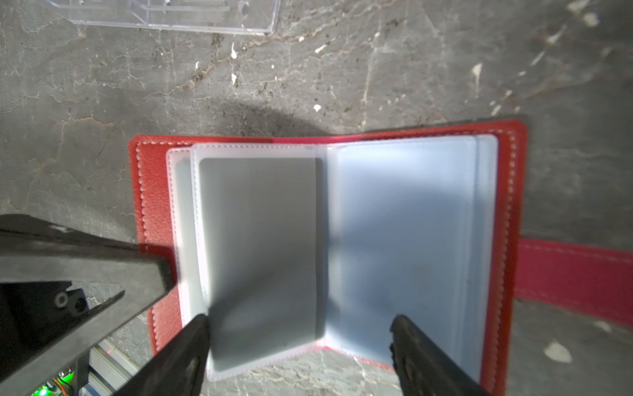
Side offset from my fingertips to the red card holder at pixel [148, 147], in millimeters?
62 mm left

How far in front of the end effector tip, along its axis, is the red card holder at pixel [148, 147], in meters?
0.029 m

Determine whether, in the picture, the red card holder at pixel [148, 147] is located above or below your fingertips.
above

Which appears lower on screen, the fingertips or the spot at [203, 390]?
the spot at [203, 390]

